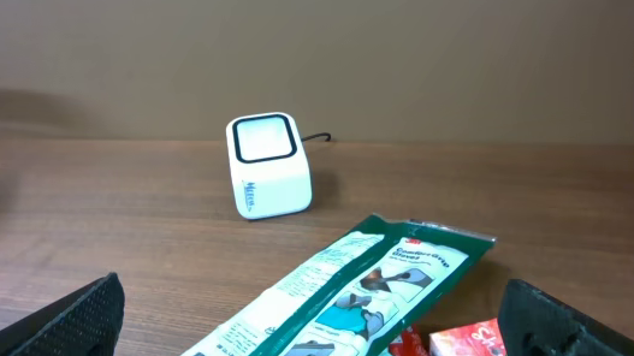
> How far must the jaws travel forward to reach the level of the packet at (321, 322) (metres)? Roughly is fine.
0.13 m
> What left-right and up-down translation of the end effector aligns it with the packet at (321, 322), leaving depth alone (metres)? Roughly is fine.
right by 0.01 m, then down by 0.15 m
